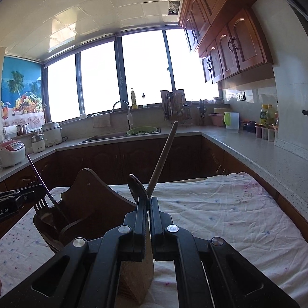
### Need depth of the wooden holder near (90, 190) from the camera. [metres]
About 0.159 m

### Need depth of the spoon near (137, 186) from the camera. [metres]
About 0.122 m

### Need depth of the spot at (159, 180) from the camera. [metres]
About 1.329 m

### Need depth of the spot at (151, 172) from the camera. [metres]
About 1.308 m

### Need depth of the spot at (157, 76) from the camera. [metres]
About 1.757 m

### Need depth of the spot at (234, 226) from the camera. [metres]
About 0.253 m

